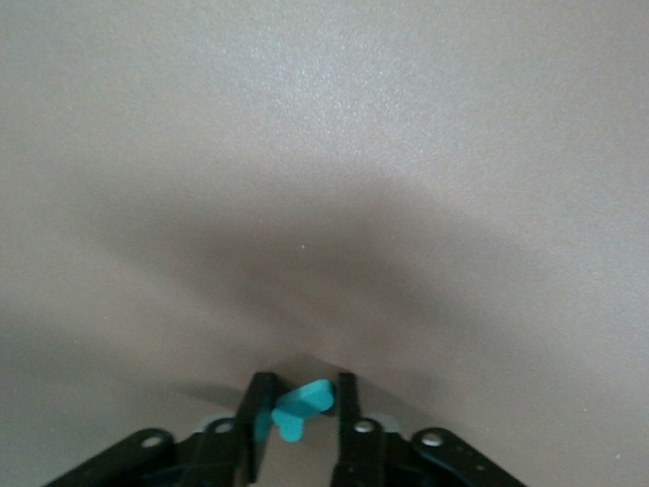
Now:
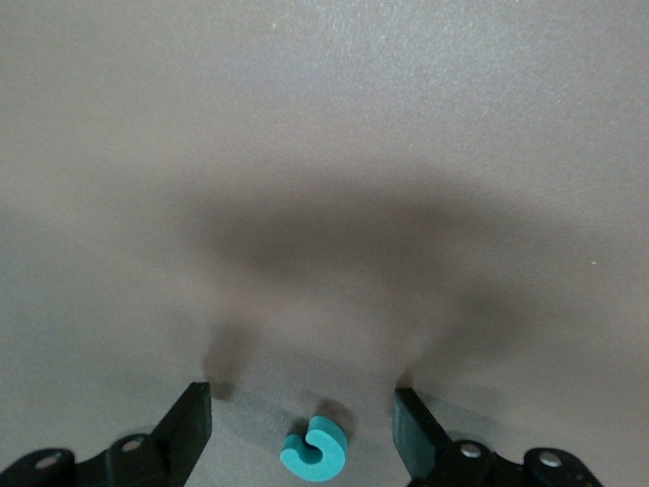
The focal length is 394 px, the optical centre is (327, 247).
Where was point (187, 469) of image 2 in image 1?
on the gripper
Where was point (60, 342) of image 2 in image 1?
out of view
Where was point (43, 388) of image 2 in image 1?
out of view
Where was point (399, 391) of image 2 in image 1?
on the gripper
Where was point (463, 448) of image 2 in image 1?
on the gripper
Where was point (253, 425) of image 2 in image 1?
out of view
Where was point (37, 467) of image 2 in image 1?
on the gripper
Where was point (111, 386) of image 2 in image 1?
out of view
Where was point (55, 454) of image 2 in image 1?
on the gripper
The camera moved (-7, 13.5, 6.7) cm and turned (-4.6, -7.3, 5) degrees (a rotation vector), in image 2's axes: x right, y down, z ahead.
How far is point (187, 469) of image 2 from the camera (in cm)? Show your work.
Same point in image 1: it moves with the camera, so can't triangulate
Estimated depth ≈ 12.8 cm
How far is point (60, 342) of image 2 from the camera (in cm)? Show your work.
Same point in image 1: out of view, so can't triangulate
Estimated depth ≈ 15.4 cm
